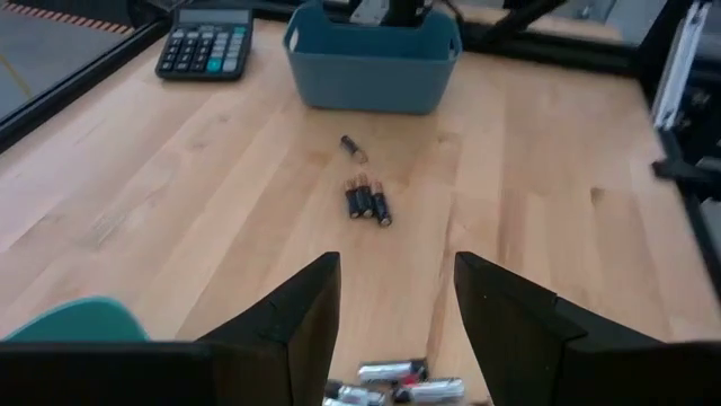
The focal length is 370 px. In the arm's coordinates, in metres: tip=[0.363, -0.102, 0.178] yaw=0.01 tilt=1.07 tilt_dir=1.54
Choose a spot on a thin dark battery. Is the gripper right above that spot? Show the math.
Thin dark battery: pixel (381, 209)
Spot straight below the gripper: below the picture
Offset right in the picture ≈ 0.018 m
Offset up in the picture ≈ 0.172 m
Picture right, in the arm's axes = (cos(yaw), sin(yaw)) = (cos(0.01), sin(0.01)) = (1.000, 0.010)
Picture up, in the arm's axes = (-sin(yaw), cos(yaw)) = (-0.010, 1.000)
Move = offset right × picture right + offset up × picture up = 0.018 × (1.000, 0.010) + 0.172 × (-0.010, 1.000) = (0.016, 0.172) m
Target = tip + move = (0.363, -0.102) + (0.016, 0.172) = (0.379, 0.070) m
Distance to move = √(0.016² + 0.172²) = 0.173 m
Lined up (within 0.02 m)? 0.173 ≥ 0.02, so no
